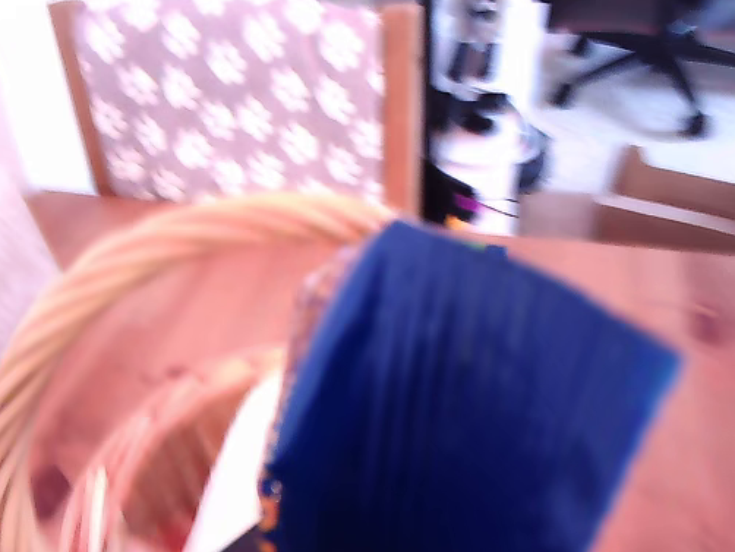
> Measure how far the surface at (136, 306) and the surface at (726, 390) are from each other.
43.5 centimeters
> Which one is closer to the lens, the surface at (136, 306) or the surface at (360, 545), in this image?
the surface at (360, 545)
> Tell me how far into the scene the surface at (726, 390) sits, measured from the camera.
42.0 centimeters
> What's the distance between the surface at (533, 327) and the surface at (256, 167)?
55.6 centimeters
> So how far away from us is the surface at (286, 98) in this picture?
55.5 centimeters
> Which of these is closer to the viewer: the surface at (533, 327) or the surface at (401, 138)?
the surface at (533, 327)
> Guess how far the surface at (256, 167) is from the lens.
59.7 centimeters
